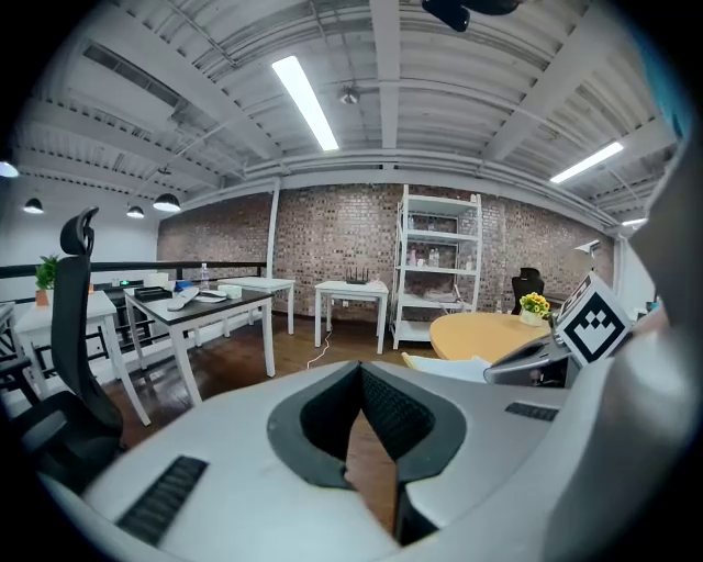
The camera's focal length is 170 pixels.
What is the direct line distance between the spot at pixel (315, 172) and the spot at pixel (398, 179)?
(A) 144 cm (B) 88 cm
A
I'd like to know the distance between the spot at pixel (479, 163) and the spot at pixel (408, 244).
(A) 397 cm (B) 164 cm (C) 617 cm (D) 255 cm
B
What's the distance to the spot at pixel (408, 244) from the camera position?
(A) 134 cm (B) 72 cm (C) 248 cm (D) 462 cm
C
